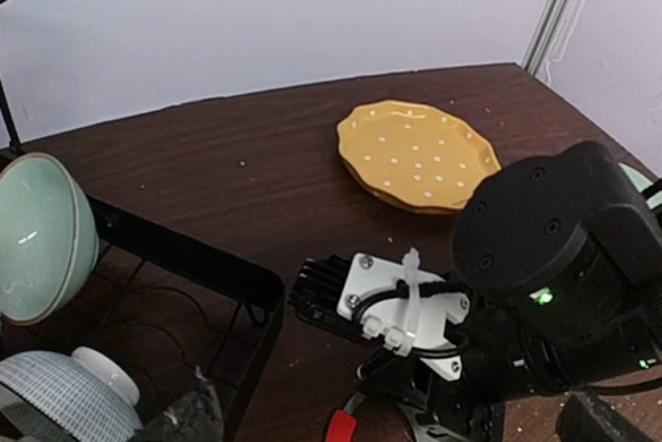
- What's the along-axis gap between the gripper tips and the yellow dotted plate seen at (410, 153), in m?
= 0.43
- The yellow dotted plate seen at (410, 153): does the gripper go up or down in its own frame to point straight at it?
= down
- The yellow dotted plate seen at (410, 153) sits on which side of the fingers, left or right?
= right
